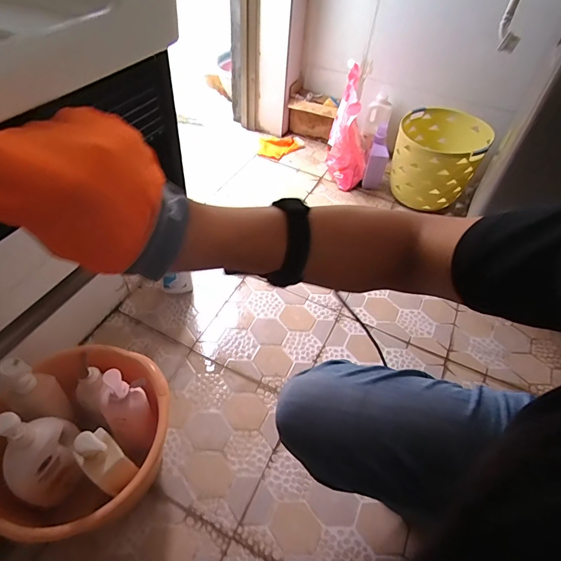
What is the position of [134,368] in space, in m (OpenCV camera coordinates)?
(-0.297, 0.178, 0.778)

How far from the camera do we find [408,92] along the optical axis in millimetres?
1456

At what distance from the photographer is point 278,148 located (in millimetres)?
1640

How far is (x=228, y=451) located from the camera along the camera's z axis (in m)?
0.86

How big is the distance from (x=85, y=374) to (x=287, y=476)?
47.1 centimetres

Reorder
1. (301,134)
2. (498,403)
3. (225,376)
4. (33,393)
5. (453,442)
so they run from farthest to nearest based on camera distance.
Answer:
(301,134), (225,376), (33,393), (498,403), (453,442)

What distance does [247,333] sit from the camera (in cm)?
109.7

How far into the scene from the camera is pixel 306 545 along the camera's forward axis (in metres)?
0.76

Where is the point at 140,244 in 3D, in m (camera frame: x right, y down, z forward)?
(-0.096, -0.025, 0.261)

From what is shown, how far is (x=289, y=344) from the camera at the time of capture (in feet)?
3.50

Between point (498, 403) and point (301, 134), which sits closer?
point (498, 403)

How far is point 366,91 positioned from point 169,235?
1.52 m

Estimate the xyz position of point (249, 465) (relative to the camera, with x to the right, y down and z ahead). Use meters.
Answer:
(-0.069, 0.403, 0.850)

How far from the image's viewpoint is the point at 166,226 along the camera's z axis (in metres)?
0.28

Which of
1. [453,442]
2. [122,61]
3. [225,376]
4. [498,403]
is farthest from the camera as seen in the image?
[225,376]

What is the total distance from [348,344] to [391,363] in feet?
0.40

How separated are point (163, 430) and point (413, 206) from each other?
1146 mm

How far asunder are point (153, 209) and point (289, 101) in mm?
1559

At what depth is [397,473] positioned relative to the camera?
51.3 cm

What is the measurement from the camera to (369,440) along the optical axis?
521 millimetres

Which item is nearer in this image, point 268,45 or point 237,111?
point 268,45

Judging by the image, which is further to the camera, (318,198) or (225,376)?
(318,198)

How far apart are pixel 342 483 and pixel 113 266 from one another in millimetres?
461
